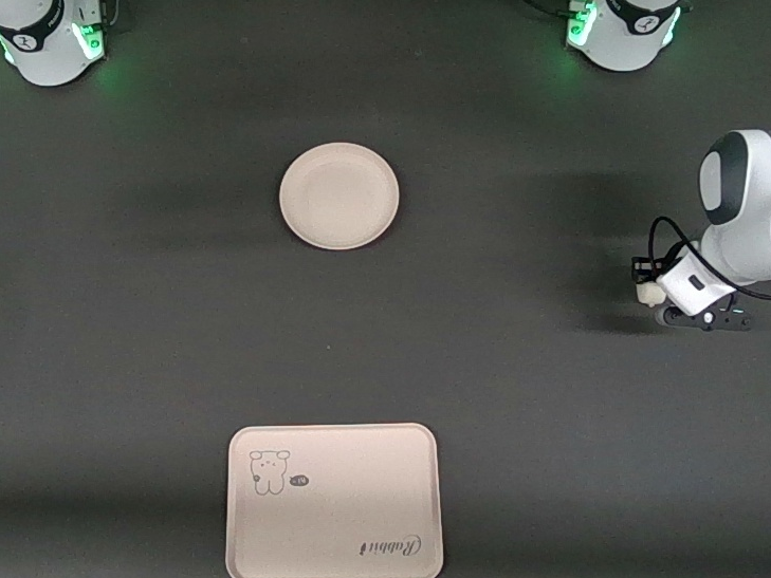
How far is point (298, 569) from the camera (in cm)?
96.4
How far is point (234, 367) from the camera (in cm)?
107.3
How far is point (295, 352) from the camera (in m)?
1.076
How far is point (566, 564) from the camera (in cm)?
95.2
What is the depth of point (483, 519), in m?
0.979
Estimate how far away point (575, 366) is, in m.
1.047
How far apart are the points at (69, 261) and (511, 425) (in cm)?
75.3
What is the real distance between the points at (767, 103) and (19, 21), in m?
1.270
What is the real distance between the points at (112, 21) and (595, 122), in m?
0.901
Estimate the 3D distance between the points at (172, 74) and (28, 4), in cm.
26.2
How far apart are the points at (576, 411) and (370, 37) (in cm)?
74.3
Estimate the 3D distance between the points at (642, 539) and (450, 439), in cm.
29.2
